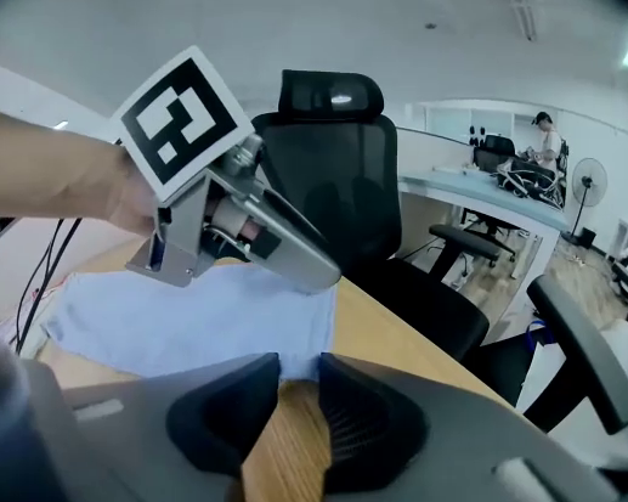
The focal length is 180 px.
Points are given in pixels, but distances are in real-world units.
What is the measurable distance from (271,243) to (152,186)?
3.31 inches

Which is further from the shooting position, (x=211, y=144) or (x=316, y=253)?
(x=316, y=253)

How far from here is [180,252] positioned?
11.0cm

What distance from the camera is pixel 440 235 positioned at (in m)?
0.551

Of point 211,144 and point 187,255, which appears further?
point 187,255

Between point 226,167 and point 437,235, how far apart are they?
0.652m

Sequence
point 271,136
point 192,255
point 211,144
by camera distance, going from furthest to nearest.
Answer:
point 271,136, point 192,255, point 211,144

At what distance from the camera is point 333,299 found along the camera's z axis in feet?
0.542

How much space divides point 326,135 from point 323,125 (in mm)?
33

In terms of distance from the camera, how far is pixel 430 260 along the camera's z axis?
105.0cm

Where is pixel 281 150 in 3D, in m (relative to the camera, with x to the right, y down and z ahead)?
(-0.090, -0.290, 0.490)

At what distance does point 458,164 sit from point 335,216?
1.544 metres

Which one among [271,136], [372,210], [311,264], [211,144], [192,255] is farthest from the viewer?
[372,210]

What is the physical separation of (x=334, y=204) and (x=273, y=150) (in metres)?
0.243

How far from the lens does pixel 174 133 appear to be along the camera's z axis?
7.5 cm

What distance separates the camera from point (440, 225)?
0.587m

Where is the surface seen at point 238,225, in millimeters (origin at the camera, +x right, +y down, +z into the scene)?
(-50, -17, 116)

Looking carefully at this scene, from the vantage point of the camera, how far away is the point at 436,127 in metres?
4.105

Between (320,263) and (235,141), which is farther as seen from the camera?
(320,263)

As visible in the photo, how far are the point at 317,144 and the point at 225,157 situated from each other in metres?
0.498

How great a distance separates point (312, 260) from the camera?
0.455 ft

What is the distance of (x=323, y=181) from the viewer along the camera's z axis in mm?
547

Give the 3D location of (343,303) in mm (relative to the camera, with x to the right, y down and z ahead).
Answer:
(27, 47, 162)
